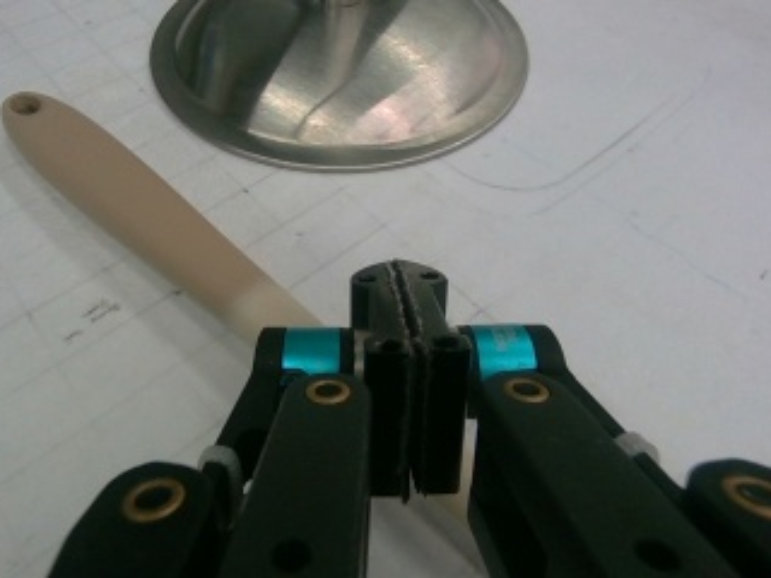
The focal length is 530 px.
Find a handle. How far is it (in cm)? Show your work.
Location: (143, 217)
Opposite edges: (130, 250), (177, 194)
Size in pixels = √((177 − 130)² + (250 − 194)²) = 73 px
Real size ≈ 2.0 cm
Distance = focal length × real size ÷ size in pixels = 530 × 2.0 ÷ 73 = 14.5 cm
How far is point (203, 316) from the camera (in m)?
0.140
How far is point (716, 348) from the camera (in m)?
0.136
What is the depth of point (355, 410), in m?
0.064
